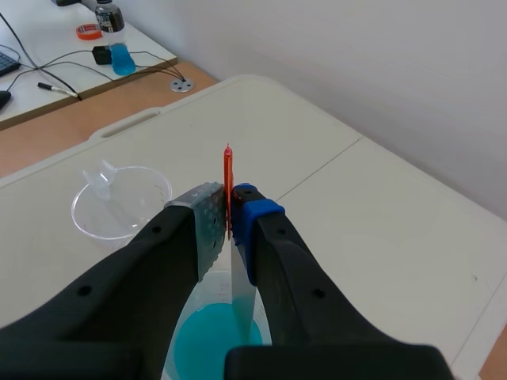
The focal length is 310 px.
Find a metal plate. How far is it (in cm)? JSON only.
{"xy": [178, 86], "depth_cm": 95.8}
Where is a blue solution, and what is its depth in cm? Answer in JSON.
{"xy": [123, 66], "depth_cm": 96.9}
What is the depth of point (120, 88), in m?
0.938
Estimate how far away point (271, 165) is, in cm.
46.2
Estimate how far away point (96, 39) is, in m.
1.094
